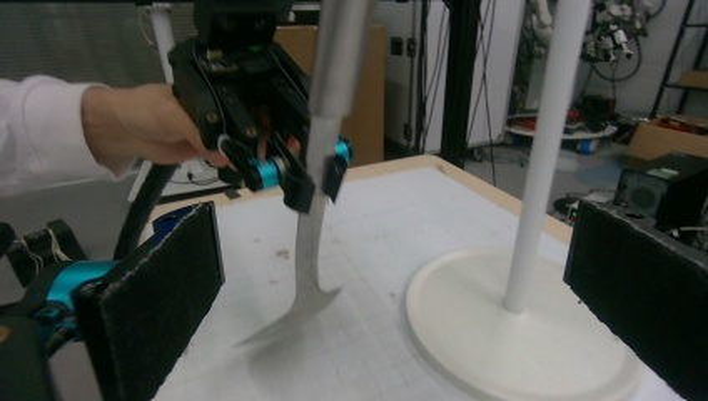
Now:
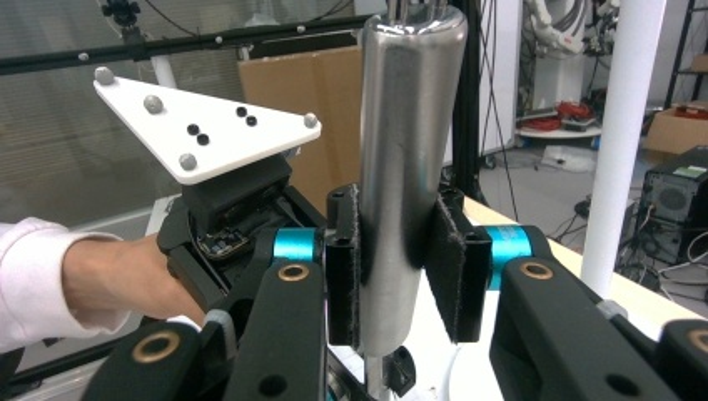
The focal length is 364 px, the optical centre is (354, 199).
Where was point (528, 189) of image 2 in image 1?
[512, 183]
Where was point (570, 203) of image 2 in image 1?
[550, 199]
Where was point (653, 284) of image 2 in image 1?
hidden
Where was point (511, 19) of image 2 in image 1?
[512, 18]
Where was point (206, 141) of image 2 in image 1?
out of view
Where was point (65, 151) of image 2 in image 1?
hidden
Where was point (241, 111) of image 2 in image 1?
out of view
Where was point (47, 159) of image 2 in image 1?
hidden
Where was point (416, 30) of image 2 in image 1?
out of view
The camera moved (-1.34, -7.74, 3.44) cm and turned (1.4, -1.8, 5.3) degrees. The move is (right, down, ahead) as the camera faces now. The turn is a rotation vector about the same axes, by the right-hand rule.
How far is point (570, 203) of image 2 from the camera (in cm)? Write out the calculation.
Match in image 1: (550, 199)
Lens distortion: small
With the camera's turn undone = (550, 199) rotated by (-1.4, 1.8, -5.3) degrees = (564, 189)
Parallax in y = 189 − 203 = -14 px
Pixels from centre = 189 − 199 = -10 px
Depth = (focal length × move down − pixels from centre × move ahead) ÷ parallax = (364 × (-7.74) − (-10) × 3.44) ÷ (-14) = (-2817.36 − (-34.4)) ÷ (-14) = -2782.96 ÷ (-14) = 198.8 cm
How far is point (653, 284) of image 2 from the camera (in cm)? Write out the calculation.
Match in image 1: hidden, so can't triangulate
Estimated depth ≈ 135.7 cm
